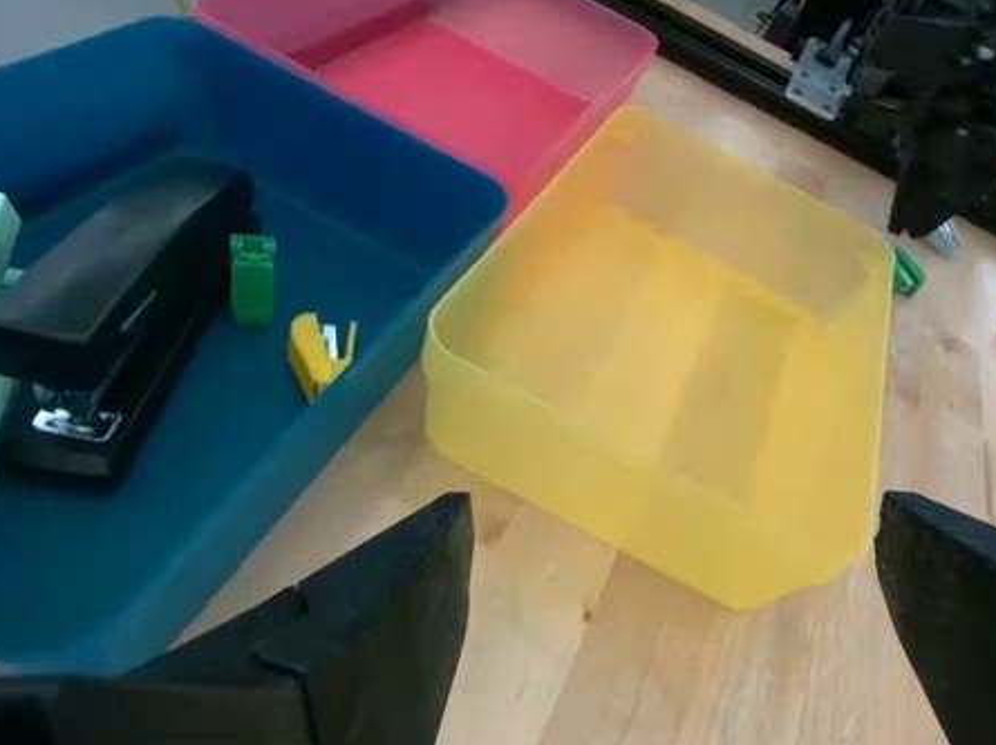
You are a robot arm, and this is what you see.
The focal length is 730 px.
Point to a black stapler, then give the depth in centimetres.
=> 110,314, 22.4cm
